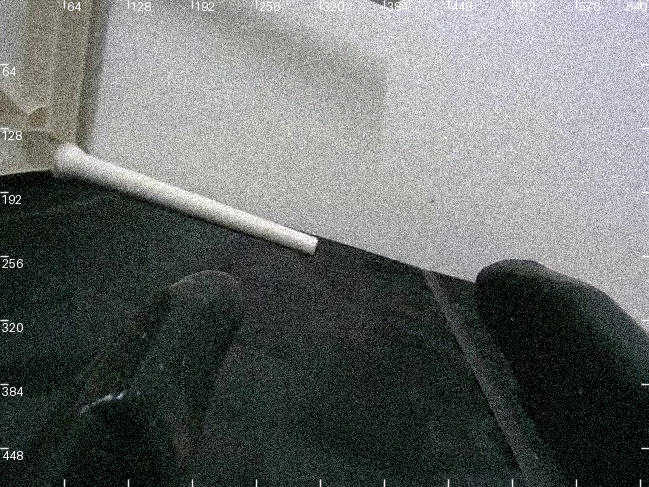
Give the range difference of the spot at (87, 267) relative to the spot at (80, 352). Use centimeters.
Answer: It's 10.0 cm farther away.
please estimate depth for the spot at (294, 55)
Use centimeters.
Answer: About 57.6 cm from the camera.
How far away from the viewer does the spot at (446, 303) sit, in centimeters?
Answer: Maybe 53.4 cm.
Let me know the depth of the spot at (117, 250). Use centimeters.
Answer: The spot at (117, 250) sits about 40.0 cm away.
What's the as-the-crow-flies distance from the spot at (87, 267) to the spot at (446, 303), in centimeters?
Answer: approx 41.0 cm
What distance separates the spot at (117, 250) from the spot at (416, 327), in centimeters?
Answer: roughly 31.4 cm
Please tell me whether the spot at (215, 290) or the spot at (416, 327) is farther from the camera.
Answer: The spot at (416, 327), it's more distant.
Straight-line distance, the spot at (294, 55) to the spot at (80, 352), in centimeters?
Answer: Around 47.4 cm, point to point.
